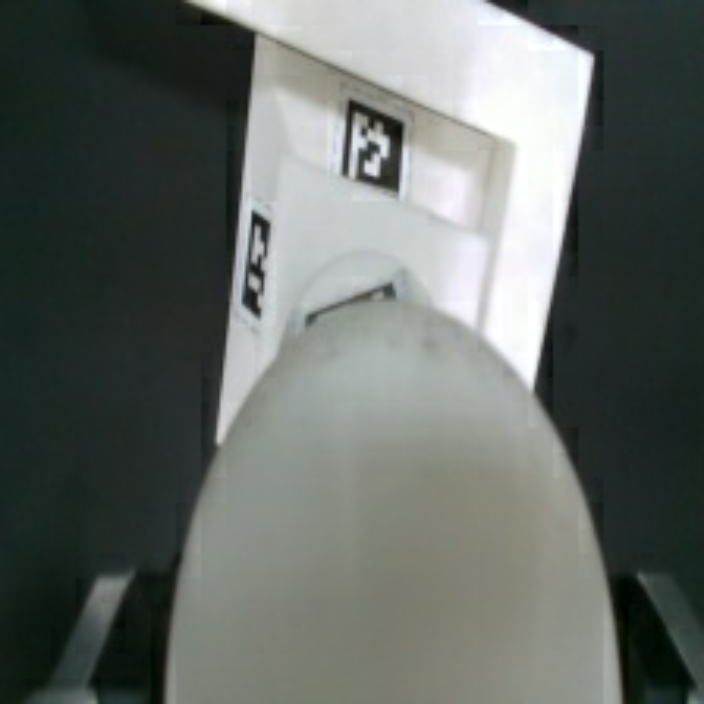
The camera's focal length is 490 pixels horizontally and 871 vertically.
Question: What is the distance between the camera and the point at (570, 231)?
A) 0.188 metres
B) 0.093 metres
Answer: A)

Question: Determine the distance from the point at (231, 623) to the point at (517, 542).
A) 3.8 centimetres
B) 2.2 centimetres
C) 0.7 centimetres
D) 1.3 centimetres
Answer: A)

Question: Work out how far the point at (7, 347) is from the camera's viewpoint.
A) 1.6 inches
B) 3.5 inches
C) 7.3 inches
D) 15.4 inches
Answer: C)

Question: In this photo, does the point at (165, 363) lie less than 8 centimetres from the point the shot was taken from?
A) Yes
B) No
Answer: B)

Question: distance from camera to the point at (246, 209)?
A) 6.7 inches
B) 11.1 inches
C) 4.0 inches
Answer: A)

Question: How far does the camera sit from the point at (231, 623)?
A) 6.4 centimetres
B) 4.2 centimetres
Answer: A)

